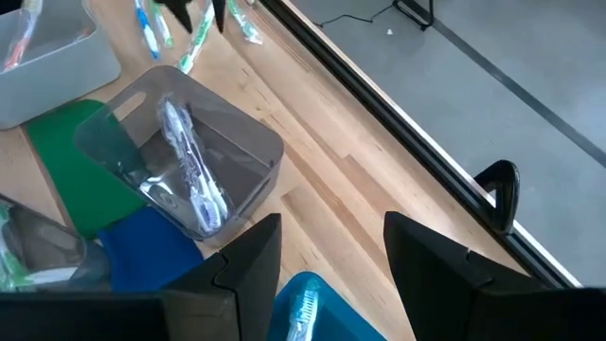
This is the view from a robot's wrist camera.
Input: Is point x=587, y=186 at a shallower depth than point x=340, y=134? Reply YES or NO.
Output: NO
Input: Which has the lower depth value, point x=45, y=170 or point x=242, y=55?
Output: Point x=45, y=170
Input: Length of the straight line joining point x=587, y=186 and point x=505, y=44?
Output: 89.5 centimetres
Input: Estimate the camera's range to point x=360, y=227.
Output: 38.1 centimetres
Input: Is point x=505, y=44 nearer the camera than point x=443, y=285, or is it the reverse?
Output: Point x=443, y=285
